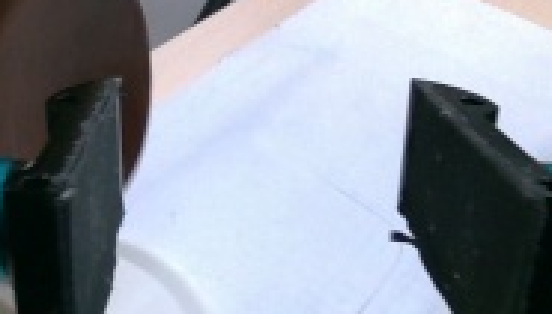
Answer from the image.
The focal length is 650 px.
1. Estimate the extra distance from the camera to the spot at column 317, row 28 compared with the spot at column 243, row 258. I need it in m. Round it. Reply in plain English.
The depth of the spot at column 317, row 28 exceeds that of the spot at column 243, row 258 by 0.20 m.
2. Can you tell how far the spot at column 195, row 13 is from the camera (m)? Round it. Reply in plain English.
From the lens, the spot at column 195, row 13 is about 1.76 m away.
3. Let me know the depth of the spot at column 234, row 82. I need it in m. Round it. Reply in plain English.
The estimated depth of the spot at column 234, row 82 from the camera is 0.57 m.
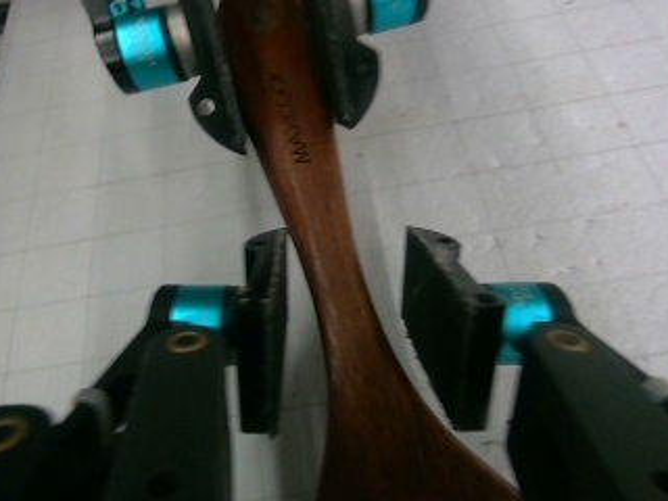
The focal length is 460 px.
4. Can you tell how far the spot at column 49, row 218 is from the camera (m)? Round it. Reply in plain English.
From the lens, the spot at column 49, row 218 is about 0.14 m away.
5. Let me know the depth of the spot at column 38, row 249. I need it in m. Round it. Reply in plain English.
The estimated depth of the spot at column 38, row 249 from the camera is 0.14 m.
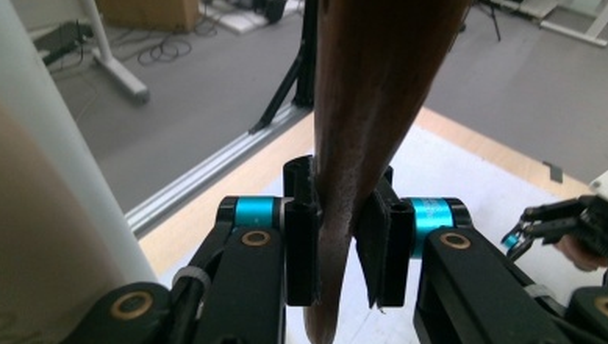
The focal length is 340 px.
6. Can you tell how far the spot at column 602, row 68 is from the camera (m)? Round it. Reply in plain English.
From the lens, the spot at column 602, row 68 is about 2.52 m away.
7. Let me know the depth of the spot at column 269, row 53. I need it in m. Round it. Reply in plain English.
The estimated depth of the spot at column 269, row 53 from the camera is 2.12 m.
